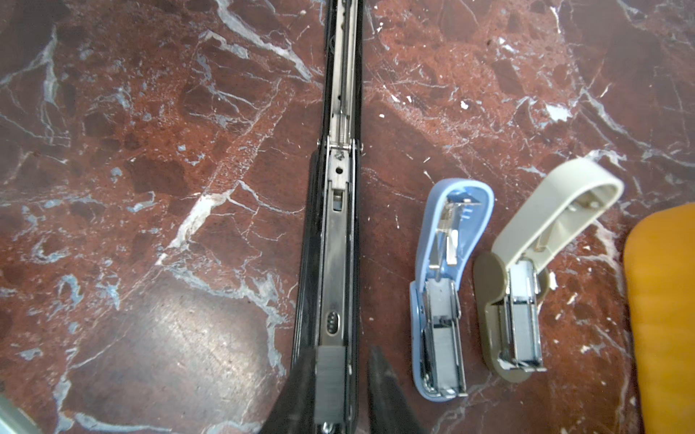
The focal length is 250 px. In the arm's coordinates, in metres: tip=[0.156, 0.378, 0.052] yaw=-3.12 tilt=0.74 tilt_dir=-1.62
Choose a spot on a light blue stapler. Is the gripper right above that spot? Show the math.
Light blue stapler: at (459, 201)
Where the gripper would land: (334, 351)
Error right in the image ≈ 0.057 m
Error up in the image ≈ 0.060 m
Image right, in the arm's axes = (cos(yaw), sin(yaw)) = (cos(-3.12), sin(-3.12)) = (-1.000, -0.022)
Image up, in the arm's axes = (-sin(yaw), cos(yaw)) = (0.022, -1.000)
Move = error right × image right + error up × image up = 0.057 × (-1.000, -0.022) + 0.060 × (0.022, -1.000) = (-0.056, -0.061) m
Goal = tip + move = (0.156, 0.378) + (-0.056, -0.061) = (0.100, 0.317) m
Distance to move = √((-0.056)² + (-0.061)²) = 0.083 m
Lined up (within 0.02 m)? 0.083 ≥ 0.02, so no
